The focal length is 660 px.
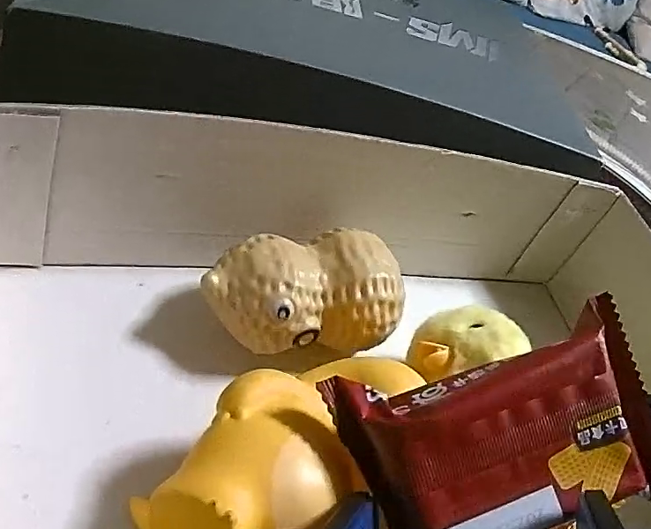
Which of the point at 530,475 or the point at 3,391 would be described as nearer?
the point at 530,475

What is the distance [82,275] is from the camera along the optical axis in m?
0.243

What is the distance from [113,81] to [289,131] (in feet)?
0.283

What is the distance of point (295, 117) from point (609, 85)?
1.583 feet

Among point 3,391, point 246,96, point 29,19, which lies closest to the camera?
point 3,391

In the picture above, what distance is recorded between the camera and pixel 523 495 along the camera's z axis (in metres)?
0.140

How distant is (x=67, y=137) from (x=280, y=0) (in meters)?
0.143

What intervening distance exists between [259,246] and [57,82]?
0.120 meters

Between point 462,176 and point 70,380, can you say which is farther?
point 462,176

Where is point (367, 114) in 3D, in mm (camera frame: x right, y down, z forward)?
(16, -65, 281)

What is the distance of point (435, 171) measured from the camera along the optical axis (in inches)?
10.23

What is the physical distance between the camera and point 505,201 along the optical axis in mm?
282

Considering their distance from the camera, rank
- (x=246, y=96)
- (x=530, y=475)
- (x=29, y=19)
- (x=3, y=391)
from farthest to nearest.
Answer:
(x=246, y=96) > (x=29, y=19) > (x=3, y=391) > (x=530, y=475)

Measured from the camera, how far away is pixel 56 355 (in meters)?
0.215

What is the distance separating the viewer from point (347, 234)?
0.230 m

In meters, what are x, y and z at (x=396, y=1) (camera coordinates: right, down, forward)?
(0.034, -0.151, 0.358)

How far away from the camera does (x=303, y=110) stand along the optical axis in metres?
0.277

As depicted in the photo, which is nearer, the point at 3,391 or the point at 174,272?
the point at 3,391

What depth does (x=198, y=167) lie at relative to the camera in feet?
0.750

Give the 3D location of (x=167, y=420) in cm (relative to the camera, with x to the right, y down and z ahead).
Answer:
(-5.4, 5.0, 21.2)

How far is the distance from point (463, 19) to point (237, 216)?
20.9cm

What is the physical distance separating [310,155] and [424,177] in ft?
0.165

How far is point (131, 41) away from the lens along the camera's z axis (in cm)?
24.7
